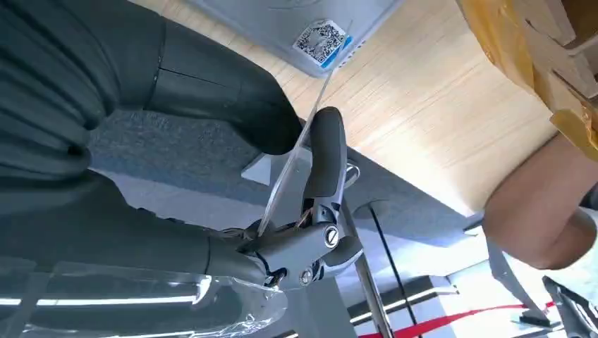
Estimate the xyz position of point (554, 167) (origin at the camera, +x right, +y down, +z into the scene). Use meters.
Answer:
(0.321, -0.005, 0.380)

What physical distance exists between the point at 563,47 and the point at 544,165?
0.366m

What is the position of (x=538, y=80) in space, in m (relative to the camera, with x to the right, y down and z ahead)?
(0.109, -0.041, 0.138)

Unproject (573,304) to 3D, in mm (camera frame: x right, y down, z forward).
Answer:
(1351, 659, 1492)

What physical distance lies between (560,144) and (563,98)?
12.51 inches

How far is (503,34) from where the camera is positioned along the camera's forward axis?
141 mm

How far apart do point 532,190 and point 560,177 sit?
3.6 centimetres

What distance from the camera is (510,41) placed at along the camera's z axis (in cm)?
13.8

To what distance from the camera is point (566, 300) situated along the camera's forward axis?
1.519 m

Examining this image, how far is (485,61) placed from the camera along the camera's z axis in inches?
9.61

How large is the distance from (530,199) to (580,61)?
390 millimetres

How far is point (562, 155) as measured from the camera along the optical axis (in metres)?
0.371

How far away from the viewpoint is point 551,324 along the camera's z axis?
2.639 meters

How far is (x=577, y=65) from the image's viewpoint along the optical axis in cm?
10.3

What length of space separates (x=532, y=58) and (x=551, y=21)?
37mm

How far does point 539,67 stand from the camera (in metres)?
0.128

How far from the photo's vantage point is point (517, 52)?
139mm
